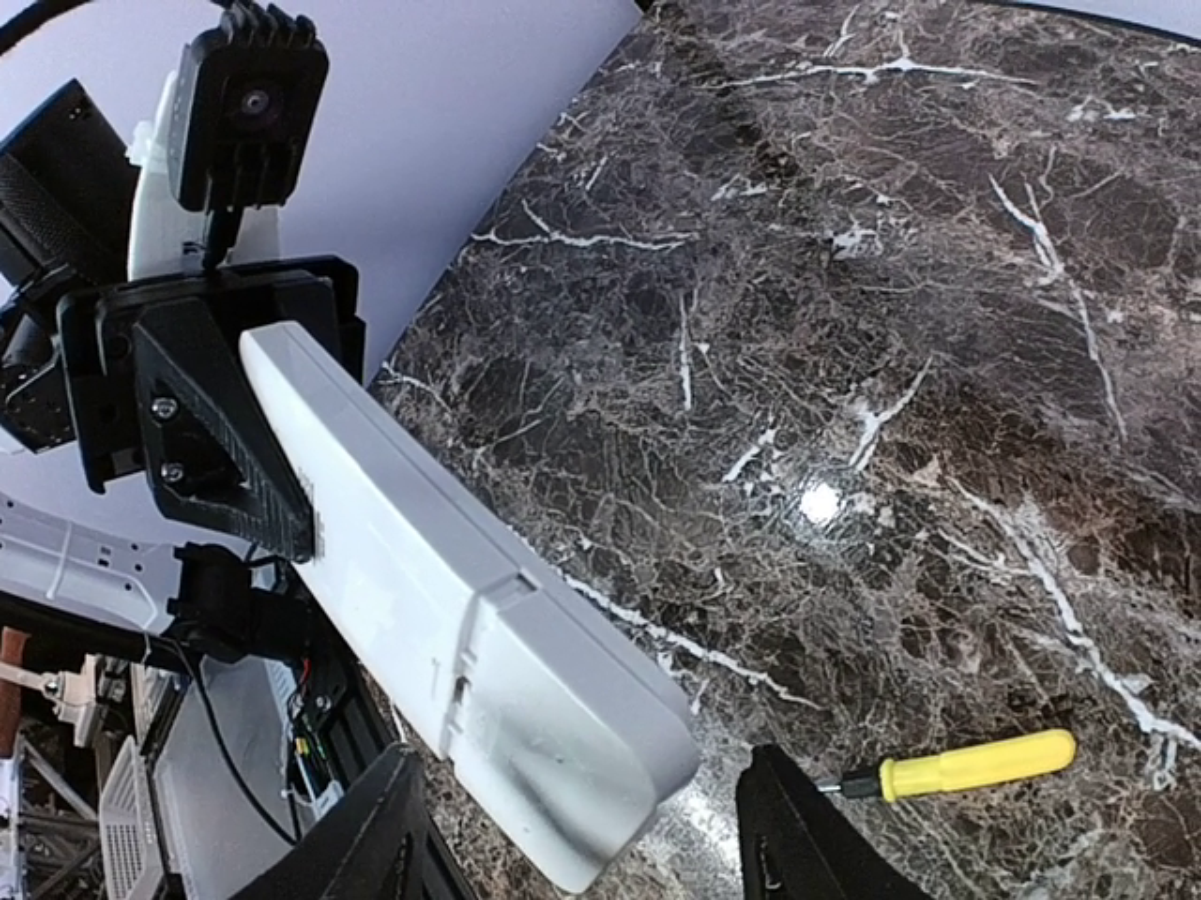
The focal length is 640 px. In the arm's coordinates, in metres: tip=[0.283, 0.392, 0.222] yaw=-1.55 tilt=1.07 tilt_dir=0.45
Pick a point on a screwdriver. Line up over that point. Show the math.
Screwdriver: at (1048, 750)
Spot straight below the gripper: (585, 778)
Offset right in the picture ≈ 0.074 m
Offset up in the picture ≈ -0.015 m (measured parallel to the ground, though from here the point appears above the landing spot)
Picture right, in the arm's axes = (cos(yaw), sin(yaw)) = (cos(-1.55), sin(-1.55)) = (0.021, -1.000)
Picture up, in the arm's axes = (-sin(yaw), cos(yaw)) = (1.000, 0.021)
Move = offset right × picture right + offset up × picture up = 0.074 × (0.021, -1.000) + (-0.015) × (1.000, 0.021) = (-0.013, -0.074) m
Goal = tip + move = (0.283, 0.392) + (-0.013, -0.074) = (0.270, 0.318) m
Length of the move = √((-0.013)² + (-0.074)²) = 0.075 m
Lined up before the move (within 0.02 m)? 0.075 ≥ 0.02, so no
